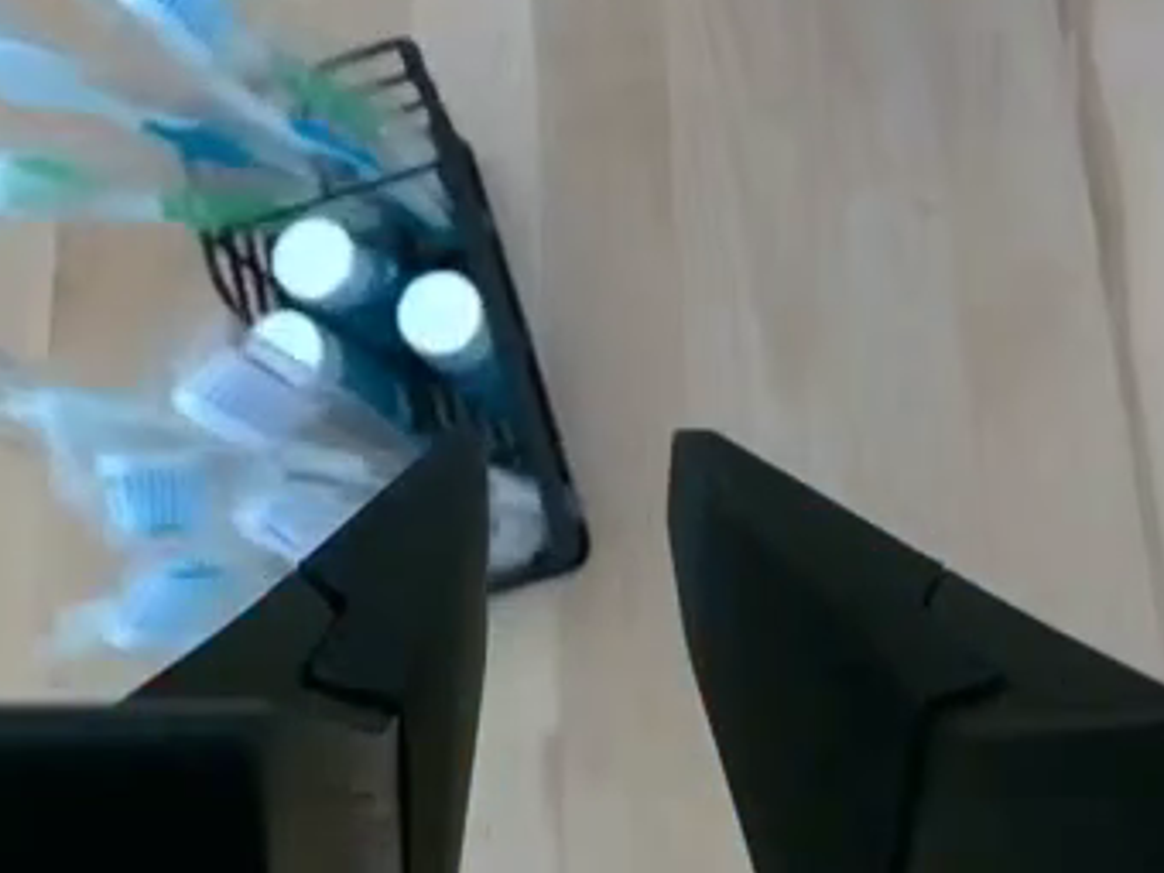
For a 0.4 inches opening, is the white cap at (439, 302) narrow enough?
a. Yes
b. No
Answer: b.
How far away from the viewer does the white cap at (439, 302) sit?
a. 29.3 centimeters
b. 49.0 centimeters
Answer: a.
